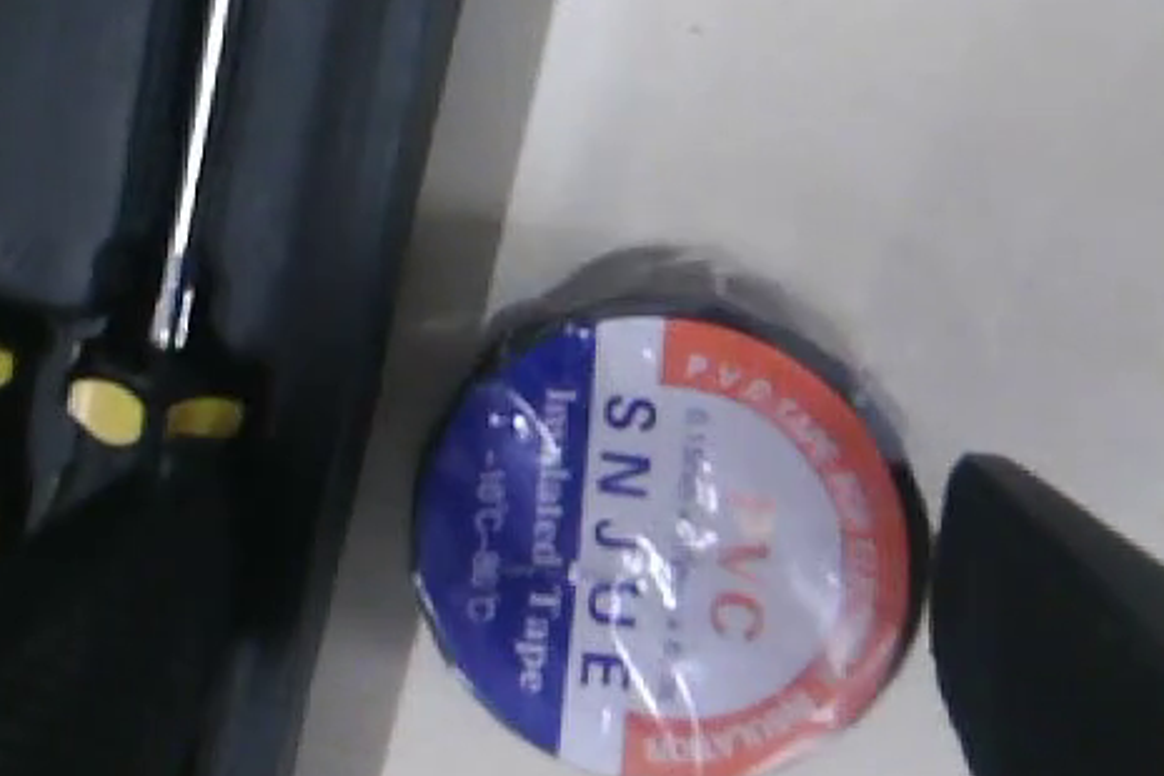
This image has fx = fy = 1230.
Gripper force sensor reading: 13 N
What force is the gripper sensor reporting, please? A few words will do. 13 N
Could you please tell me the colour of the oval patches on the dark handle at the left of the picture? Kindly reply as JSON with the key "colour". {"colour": "yellow"}
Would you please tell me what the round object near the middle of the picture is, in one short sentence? It is a roll of PVC insulating tape.
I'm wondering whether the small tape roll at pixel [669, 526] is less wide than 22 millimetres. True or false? false
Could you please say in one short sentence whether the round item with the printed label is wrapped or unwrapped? It is wrapped in clear plastic.
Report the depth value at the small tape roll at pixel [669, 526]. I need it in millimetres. 117
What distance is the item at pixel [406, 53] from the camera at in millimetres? 107
